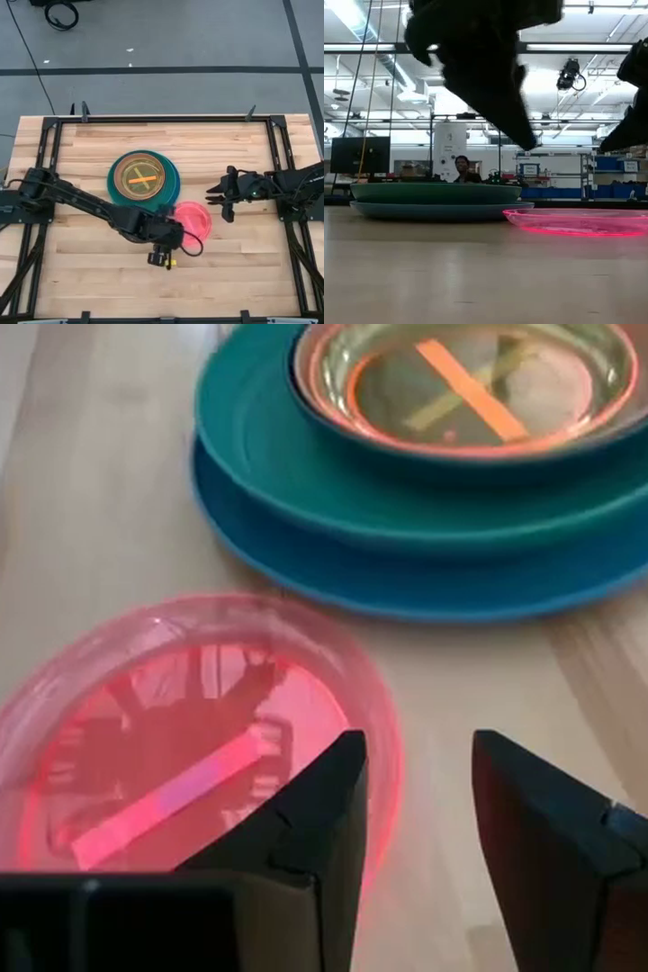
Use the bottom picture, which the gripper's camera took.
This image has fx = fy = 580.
What is the Euclidean distance from the gripper fingertips to the pink plate at (286,712)? Report lengths in centimeters.

12.3

